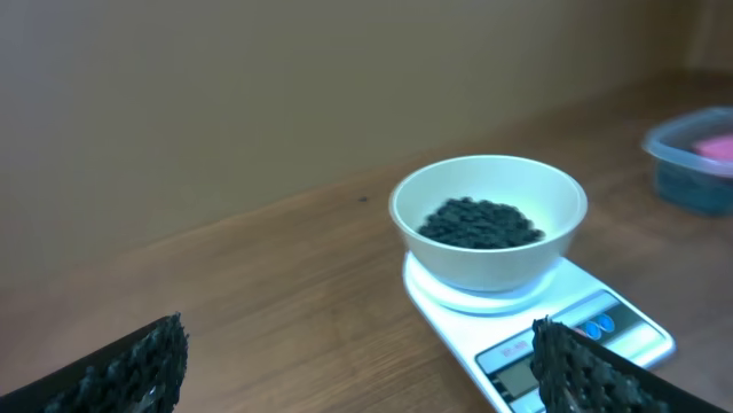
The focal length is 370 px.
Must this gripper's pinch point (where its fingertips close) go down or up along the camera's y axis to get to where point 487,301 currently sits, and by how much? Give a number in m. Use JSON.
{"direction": "down", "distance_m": 0.046}

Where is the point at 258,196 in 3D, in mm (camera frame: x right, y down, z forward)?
(-179, -18, 610)

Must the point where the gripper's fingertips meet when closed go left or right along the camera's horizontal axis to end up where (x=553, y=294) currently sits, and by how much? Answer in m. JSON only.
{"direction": "right", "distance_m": 0.168}

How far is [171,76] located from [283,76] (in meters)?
0.149

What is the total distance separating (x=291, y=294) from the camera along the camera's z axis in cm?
42.6

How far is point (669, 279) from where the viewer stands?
355 millimetres

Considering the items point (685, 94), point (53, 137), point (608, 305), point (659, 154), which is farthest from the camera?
point (685, 94)

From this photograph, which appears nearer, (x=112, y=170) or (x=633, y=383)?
(x=633, y=383)

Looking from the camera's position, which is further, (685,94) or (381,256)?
(685,94)

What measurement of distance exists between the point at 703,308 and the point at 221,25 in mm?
612

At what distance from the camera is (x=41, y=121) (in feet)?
1.517

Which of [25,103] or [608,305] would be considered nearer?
[608,305]

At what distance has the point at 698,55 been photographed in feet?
2.743

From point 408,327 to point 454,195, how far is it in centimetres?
15.0

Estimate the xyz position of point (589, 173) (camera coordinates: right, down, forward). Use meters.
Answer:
(0.322, -0.049, 0.537)

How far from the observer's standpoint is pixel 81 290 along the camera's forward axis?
1.638 feet

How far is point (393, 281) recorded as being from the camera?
1.365 ft

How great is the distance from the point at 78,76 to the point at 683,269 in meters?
0.713

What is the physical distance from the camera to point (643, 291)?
1.141 ft

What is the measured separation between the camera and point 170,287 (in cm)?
47.4

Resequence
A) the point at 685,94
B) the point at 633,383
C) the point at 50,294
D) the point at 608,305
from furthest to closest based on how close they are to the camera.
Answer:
the point at 685,94
the point at 50,294
the point at 608,305
the point at 633,383

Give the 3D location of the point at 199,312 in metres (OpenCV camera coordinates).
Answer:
(-0.193, 0.120, 0.425)

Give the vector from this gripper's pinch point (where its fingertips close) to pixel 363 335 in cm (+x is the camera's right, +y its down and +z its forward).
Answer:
(-0.3, 9.0, 26.4)

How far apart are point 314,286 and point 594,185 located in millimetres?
404

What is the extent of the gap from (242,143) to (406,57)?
294 mm

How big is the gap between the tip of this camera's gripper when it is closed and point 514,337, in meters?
0.251

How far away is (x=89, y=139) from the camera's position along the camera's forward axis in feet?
1.606
